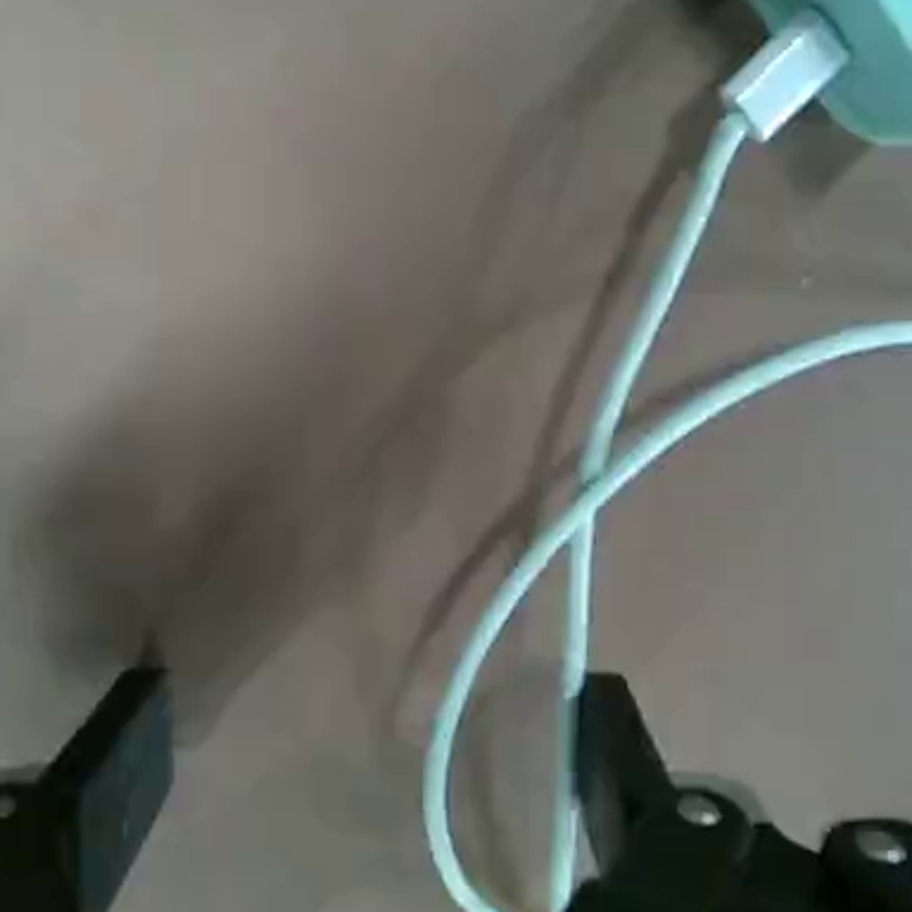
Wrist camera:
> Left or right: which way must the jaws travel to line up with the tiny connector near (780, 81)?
right
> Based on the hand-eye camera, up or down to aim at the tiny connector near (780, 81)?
up
